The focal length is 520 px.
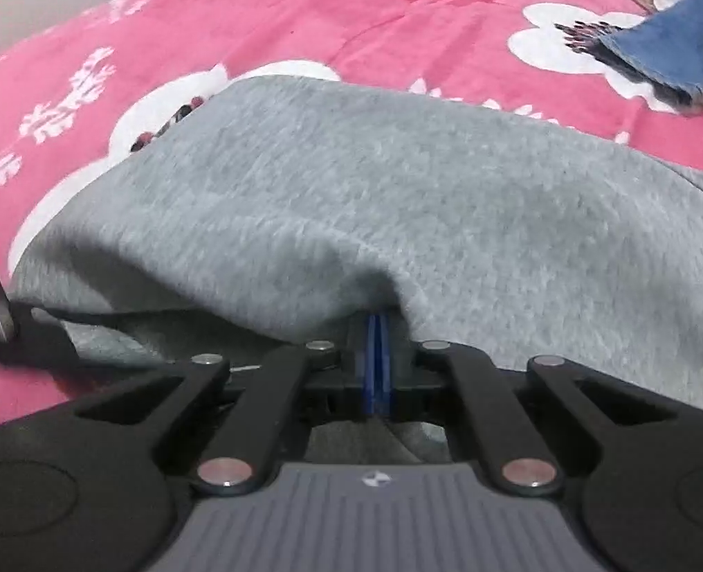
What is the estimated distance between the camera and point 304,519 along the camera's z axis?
0.056 m

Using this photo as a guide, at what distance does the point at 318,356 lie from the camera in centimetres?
10.4

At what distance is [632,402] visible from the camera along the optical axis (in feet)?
0.248

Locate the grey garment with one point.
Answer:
[436,200]

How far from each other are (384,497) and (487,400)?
0.028 m

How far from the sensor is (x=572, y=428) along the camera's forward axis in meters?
0.073

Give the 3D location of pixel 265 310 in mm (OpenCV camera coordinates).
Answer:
(-24, 7, 143)

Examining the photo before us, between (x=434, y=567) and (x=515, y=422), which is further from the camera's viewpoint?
(x=515, y=422)

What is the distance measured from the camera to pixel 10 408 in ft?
0.659

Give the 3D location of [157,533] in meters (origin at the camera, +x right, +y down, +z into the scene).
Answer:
(-0.022, 0.029, 0.052)

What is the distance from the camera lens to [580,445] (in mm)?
70

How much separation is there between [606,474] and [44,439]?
0.258ft

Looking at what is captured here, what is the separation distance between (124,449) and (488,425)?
0.053 metres

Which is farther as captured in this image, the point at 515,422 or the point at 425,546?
the point at 515,422

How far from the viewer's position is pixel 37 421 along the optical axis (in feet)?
0.223

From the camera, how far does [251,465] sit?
0.064 m

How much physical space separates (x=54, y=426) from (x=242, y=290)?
0.081 meters
